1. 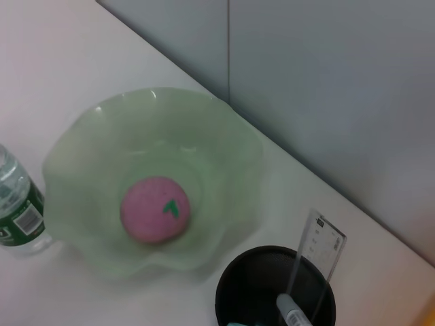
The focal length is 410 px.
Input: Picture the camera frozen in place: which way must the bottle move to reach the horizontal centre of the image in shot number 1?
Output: right
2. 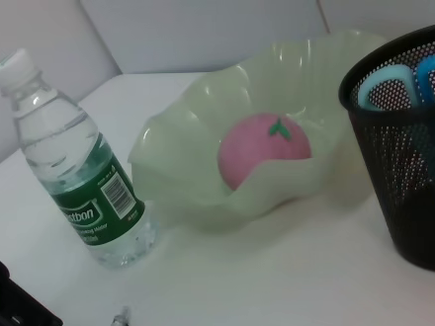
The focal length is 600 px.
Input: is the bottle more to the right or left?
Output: left
